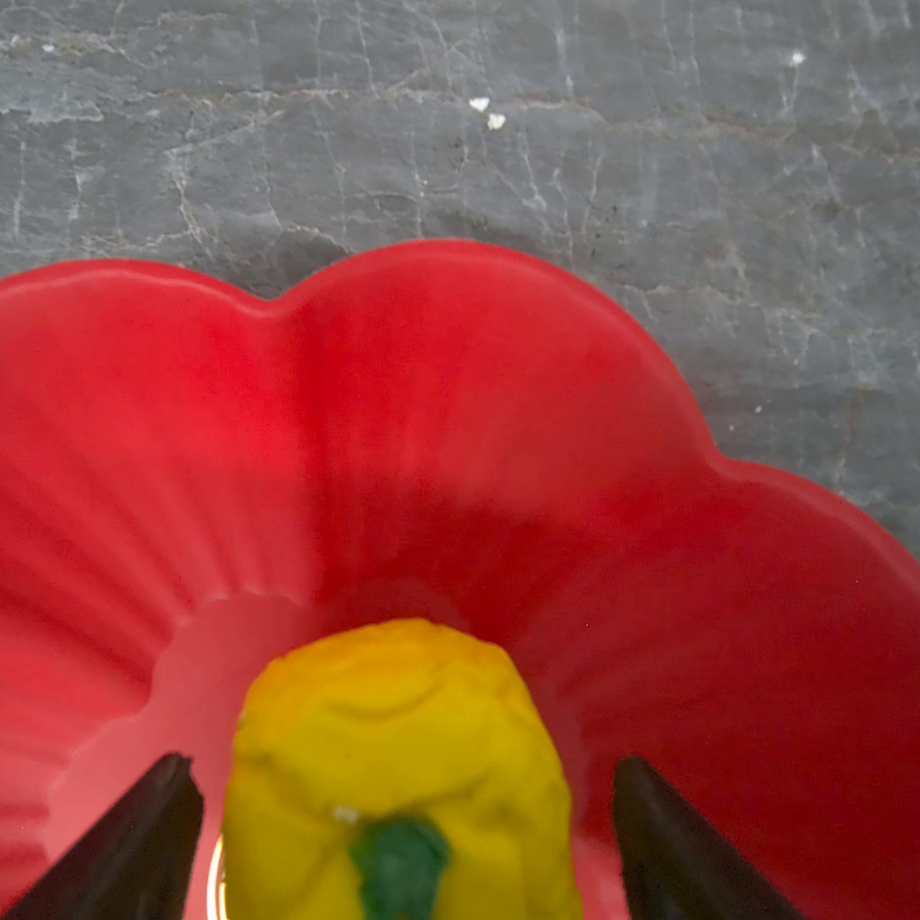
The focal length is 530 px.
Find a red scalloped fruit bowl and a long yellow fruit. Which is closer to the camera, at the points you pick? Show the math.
Red scalloped fruit bowl: at (139, 477), depth ≈ 11.2 cm
Long yellow fruit: at (393, 730), depth ≈ 7.4 cm
Depths: 7.4 < 11.2
Closer to the camera: long yellow fruit
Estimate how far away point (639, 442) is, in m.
0.106
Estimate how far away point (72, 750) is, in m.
0.122
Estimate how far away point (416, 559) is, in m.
0.132
